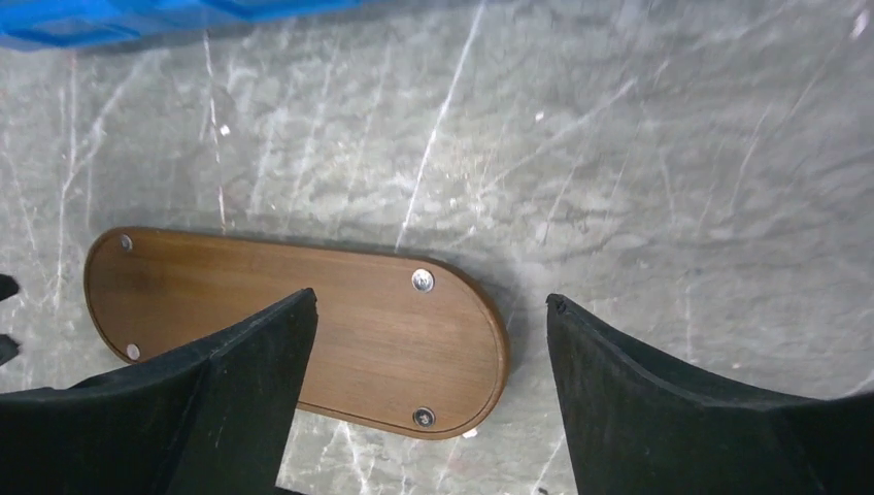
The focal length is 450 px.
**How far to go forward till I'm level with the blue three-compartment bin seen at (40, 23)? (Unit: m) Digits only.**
0.179

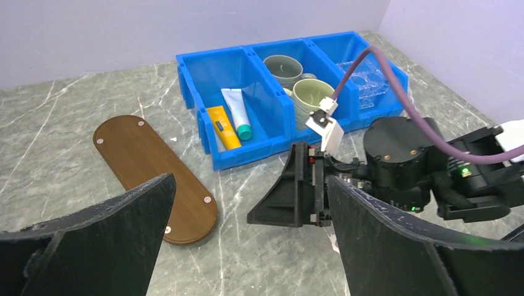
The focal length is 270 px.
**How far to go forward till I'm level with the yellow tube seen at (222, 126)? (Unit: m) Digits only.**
0.297

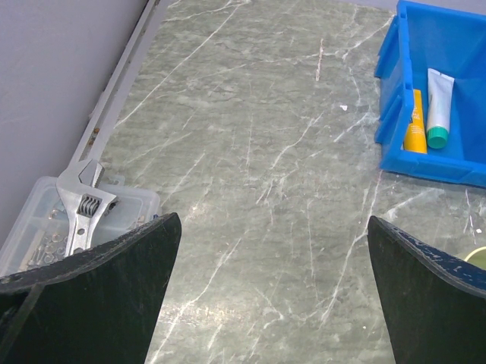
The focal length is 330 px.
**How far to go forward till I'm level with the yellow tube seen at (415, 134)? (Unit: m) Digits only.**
0.269

